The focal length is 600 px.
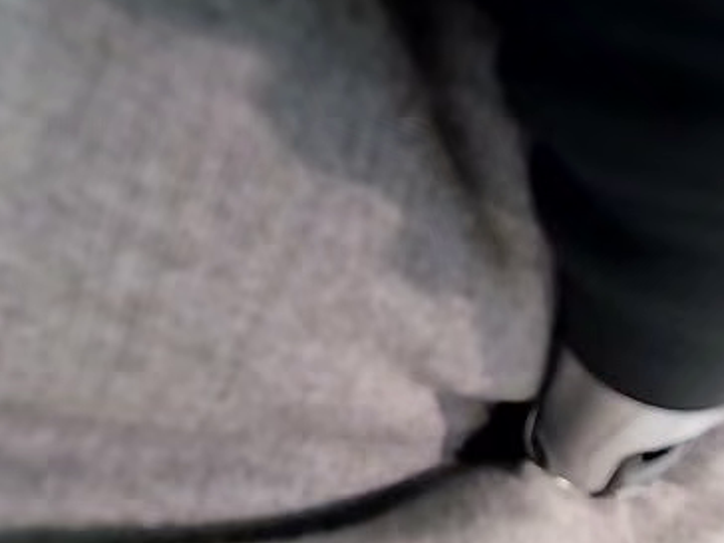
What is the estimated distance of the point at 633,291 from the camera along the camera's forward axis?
6.0cm

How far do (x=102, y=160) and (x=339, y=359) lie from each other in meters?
0.029

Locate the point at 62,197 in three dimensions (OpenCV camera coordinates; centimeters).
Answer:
(-2.6, -0.6, 6.0)

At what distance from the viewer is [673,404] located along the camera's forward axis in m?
0.067

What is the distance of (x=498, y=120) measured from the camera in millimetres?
62

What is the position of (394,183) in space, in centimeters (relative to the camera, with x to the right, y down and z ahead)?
(0.4, -0.9, 6.3)

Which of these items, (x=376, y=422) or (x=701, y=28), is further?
(x=376, y=422)

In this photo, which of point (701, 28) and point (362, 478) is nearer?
point (701, 28)

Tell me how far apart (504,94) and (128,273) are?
0.040m

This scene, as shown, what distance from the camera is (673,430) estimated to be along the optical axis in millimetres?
71

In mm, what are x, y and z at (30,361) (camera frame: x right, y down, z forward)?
(-31, 9, 61)

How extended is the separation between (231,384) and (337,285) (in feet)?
0.051

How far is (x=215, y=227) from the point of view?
6.2cm

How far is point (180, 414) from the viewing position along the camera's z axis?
0.065 metres

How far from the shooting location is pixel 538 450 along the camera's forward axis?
8.5 centimetres

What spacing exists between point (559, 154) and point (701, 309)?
2.2 cm

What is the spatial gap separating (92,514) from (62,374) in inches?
0.59

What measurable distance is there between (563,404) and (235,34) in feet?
0.183

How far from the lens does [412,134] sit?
0.063 metres

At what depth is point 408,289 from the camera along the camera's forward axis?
0.066 meters
